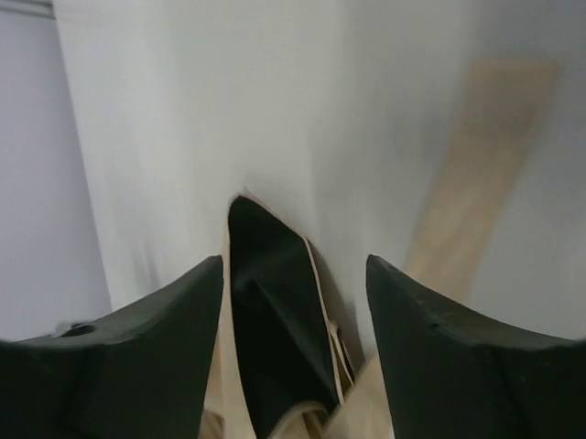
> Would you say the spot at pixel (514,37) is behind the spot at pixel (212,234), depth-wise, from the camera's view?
no
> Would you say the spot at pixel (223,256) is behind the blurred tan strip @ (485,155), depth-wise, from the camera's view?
yes
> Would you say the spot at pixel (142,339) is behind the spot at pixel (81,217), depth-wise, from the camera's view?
no
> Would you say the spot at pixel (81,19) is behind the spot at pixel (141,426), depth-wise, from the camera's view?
yes
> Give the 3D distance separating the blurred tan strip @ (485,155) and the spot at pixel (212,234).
approximately 25.3 cm
